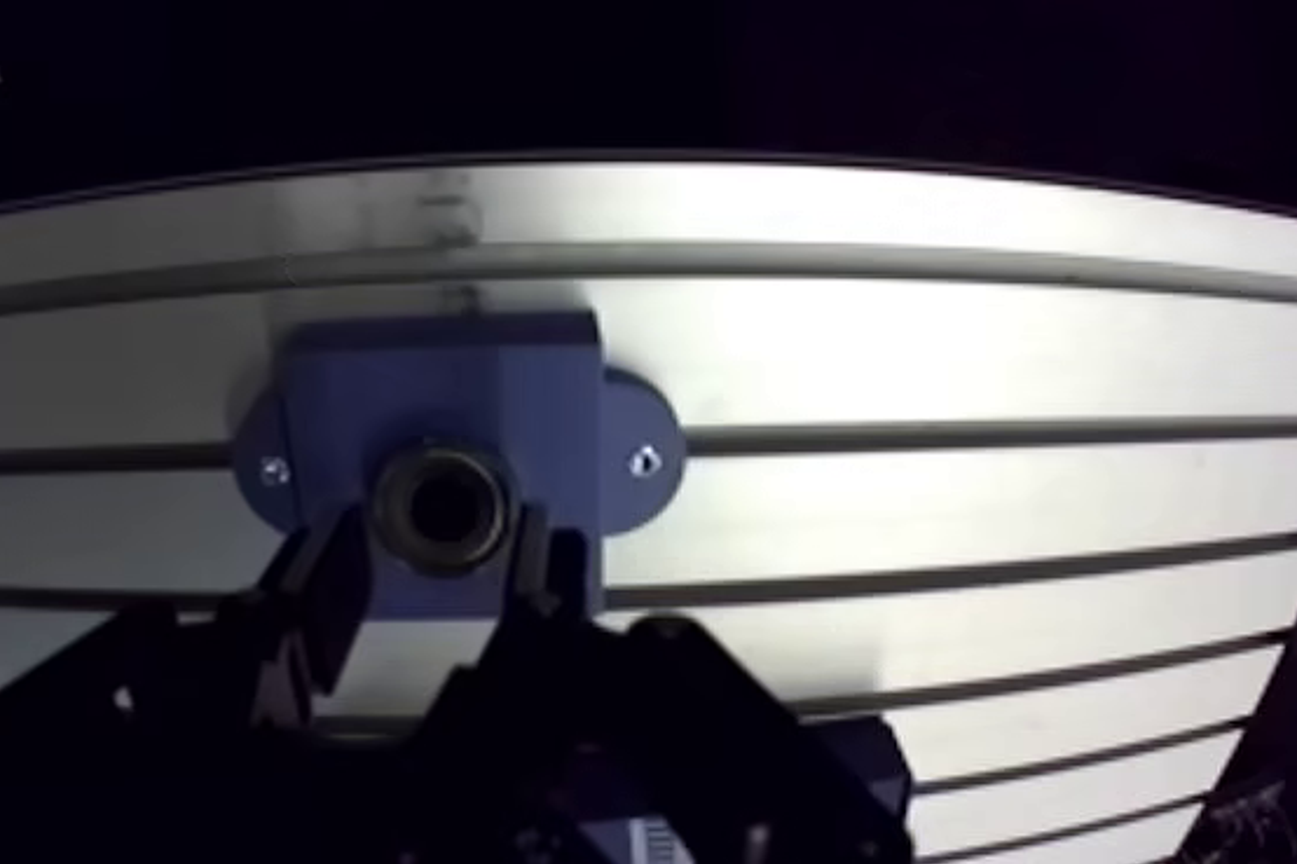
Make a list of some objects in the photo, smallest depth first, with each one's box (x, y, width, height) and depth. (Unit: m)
1. blue mounting block: [234, 314, 452, 306]; 0.207 m
2. silver screw: [630, 445, 33, 33]; 0.233 m

